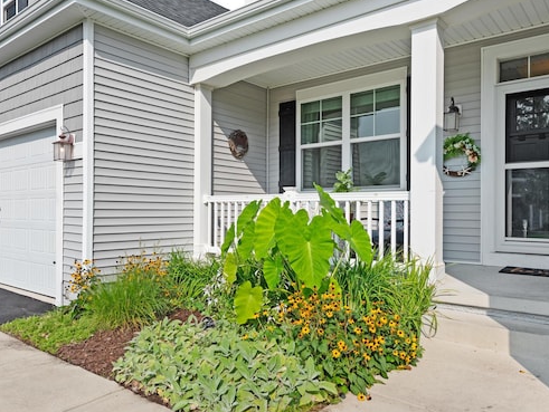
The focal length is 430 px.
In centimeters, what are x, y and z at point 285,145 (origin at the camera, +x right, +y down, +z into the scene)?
(16, -94, 661)

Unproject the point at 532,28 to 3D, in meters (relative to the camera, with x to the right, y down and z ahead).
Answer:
(2.78, -1.92, 4.76)

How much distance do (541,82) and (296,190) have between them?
3.23m

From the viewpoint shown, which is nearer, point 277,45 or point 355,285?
point 355,285

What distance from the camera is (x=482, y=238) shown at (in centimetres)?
503

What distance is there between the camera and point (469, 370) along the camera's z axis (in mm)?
2885

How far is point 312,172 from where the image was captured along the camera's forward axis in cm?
641

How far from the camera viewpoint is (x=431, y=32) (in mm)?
3827

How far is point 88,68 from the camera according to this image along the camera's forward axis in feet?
14.2

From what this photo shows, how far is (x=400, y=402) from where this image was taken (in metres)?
2.50

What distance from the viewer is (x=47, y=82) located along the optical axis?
4.85 metres

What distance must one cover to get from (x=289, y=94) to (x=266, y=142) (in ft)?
2.67

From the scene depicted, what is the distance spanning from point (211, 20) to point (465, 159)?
3365 mm

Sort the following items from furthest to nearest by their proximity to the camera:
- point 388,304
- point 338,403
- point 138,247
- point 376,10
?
point 138,247 > point 376,10 > point 388,304 > point 338,403

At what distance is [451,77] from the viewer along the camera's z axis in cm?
532

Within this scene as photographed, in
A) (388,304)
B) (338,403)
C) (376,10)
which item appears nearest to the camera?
(338,403)

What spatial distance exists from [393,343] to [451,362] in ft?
1.43

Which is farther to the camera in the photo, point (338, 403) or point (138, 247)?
point (138, 247)

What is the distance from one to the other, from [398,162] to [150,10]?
3561mm

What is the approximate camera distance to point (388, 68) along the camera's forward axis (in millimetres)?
5683

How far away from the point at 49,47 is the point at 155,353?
3.90m

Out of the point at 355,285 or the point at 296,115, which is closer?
the point at 355,285

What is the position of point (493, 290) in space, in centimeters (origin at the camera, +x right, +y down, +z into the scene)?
(179, 70, 365)
